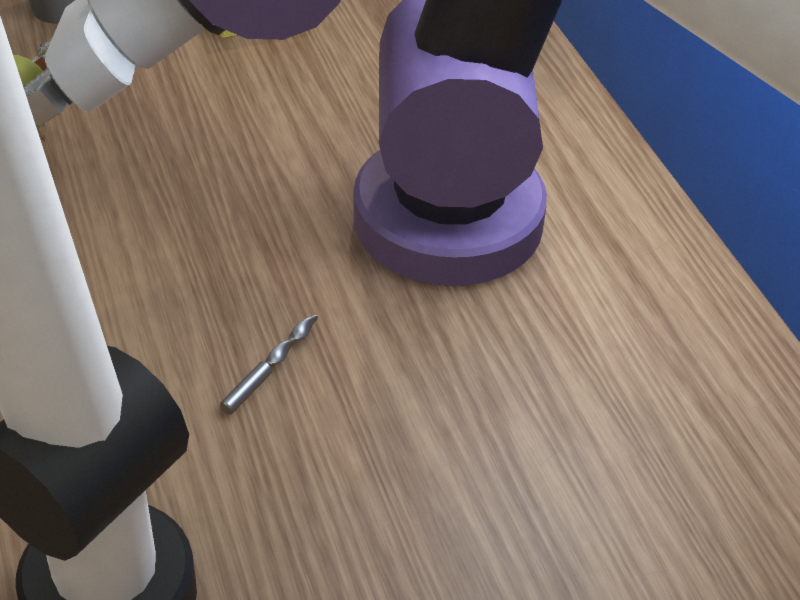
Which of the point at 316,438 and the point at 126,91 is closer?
the point at 316,438

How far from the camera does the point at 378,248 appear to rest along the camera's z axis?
3.158 feet

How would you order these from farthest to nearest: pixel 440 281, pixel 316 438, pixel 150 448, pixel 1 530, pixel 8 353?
pixel 440 281 > pixel 316 438 > pixel 1 530 > pixel 150 448 > pixel 8 353

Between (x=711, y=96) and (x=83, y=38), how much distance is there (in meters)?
0.57

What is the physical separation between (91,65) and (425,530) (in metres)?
0.35

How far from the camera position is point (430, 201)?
919 mm

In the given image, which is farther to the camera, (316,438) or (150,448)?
(316,438)

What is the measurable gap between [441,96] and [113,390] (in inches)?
12.49

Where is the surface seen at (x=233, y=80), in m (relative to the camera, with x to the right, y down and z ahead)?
(-0.138, -0.182, 1.130)

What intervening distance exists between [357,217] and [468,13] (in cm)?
19.4

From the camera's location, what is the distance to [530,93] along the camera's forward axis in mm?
880

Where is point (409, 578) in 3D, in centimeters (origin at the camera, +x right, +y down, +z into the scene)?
(0.5, 16.1, 78.7)

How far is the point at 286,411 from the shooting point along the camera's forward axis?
874mm

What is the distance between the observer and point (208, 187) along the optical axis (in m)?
1.03

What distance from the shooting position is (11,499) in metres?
0.66

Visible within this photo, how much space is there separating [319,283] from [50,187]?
1.296 feet

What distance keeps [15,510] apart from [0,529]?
0.15 meters

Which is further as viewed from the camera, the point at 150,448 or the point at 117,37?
the point at 117,37

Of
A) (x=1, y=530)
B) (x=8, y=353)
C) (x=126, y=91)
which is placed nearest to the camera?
(x=8, y=353)

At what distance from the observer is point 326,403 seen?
880 millimetres

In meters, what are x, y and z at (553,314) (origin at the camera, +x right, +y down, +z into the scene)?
(0.107, 0.010, 0.945)

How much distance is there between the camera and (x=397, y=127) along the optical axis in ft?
2.87

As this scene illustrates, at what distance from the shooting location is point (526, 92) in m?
0.87
